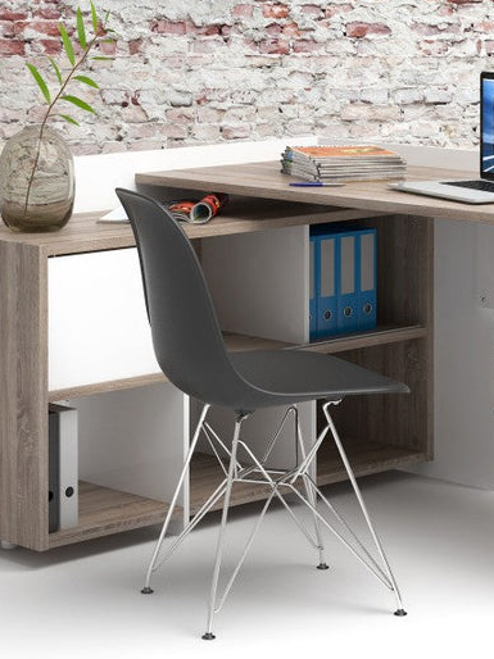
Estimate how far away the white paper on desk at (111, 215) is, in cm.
418.0
